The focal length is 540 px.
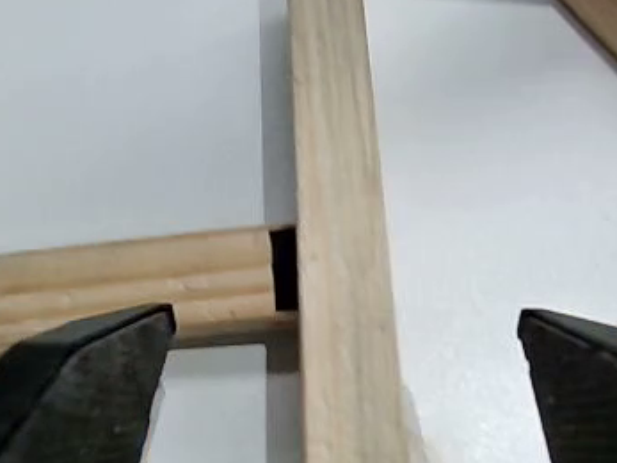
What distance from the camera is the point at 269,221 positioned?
153mm

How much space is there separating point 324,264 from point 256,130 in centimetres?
7.0

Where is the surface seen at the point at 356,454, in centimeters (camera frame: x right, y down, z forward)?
(0.9, 4.1, 9.4)

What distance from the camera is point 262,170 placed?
162 millimetres

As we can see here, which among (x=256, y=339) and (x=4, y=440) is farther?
(x=256, y=339)

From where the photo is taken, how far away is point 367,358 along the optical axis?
102 millimetres

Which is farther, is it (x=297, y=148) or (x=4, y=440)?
(x=297, y=148)

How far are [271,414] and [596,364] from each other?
0.082 m

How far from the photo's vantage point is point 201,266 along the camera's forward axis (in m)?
0.135

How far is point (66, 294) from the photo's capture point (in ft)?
0.442

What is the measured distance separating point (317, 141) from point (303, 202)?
0.052 ft

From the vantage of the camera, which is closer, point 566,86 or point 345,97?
point 345,97

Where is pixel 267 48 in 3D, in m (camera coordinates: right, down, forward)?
(-0.013, -0.057, 0.184)

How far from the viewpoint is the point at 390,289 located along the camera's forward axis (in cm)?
10.9

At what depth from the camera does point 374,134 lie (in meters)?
0.127

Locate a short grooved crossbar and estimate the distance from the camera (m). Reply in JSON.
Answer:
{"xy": [66, 292], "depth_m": 0.135}

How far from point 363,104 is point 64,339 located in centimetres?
8.5

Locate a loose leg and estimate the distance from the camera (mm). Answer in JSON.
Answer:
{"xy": [342, 401], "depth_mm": 98}

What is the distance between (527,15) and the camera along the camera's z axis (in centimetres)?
18.1
